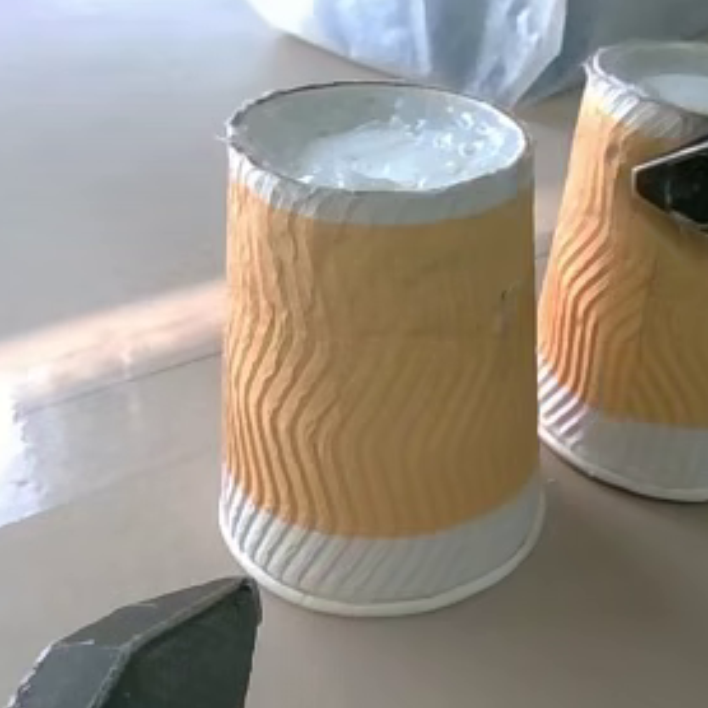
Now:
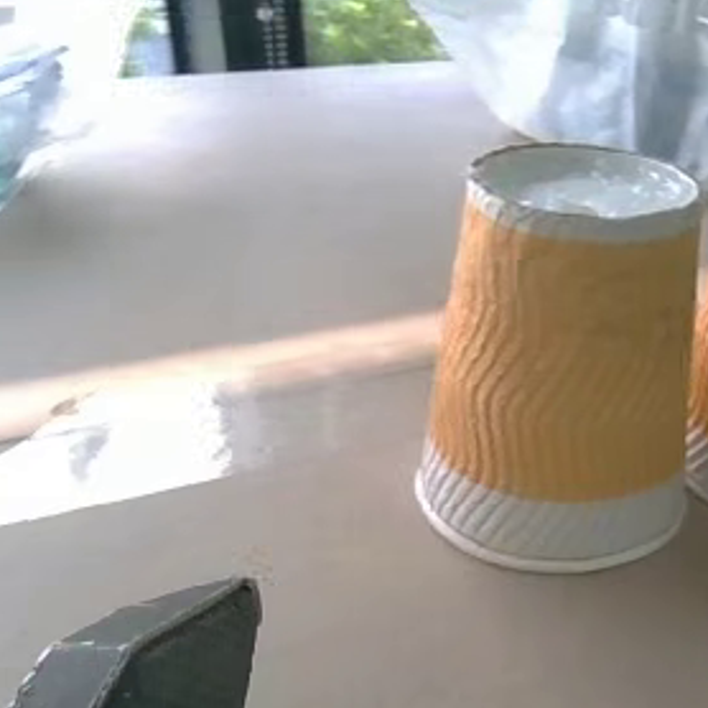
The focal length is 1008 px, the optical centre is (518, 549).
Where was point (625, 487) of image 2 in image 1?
[472, 508]
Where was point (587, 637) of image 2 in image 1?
[449, 697]
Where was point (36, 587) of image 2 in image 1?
out of view
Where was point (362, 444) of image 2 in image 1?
[148, 466]
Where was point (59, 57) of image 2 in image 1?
out of view
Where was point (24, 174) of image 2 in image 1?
out of view
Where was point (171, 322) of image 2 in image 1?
out of view
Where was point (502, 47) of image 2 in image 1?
out of view
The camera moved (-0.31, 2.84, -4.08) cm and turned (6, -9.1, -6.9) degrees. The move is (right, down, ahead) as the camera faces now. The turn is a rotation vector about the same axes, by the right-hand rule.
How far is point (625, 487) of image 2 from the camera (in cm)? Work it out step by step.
In image 1: (472, 508)
Lens distortion: small
Corrected for the turn = (472, 508) rotated by (-6, 9.1, 6.9) degrees = (631, 618)
Parallax in y = 618 - 487 = 131 px
Pixels from centre = 618 - 549 = 69 px
Depth = (focal length × move down - pixels from centre × move ahead) / parallax = (1008 × 2.84 - 69 × (-4.08)) / 131 = (2862.72 - (-281.52)) / 131 = 3144.24 / 131 = 24.0 cm
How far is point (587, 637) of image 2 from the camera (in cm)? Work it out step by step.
In image 1: (449, 697)
Lens distortion: small
Corrected for the turn = (449, 697) rotated by (-6, 9.1, 6.9) degrees = (585, 807)
Parallax in y = 807 - 637 = 170 px
Pixels from centre = 807 - 549 = 258 px
Depth = (focal length × move down - pixels from centre × move ahead) / parallax = (1008 × 2.84 - 258 × (-4.08)) / 170 = (2862.72 - (-1052.64)) / 170 = 3915.36 / 170 = 23.0 cm
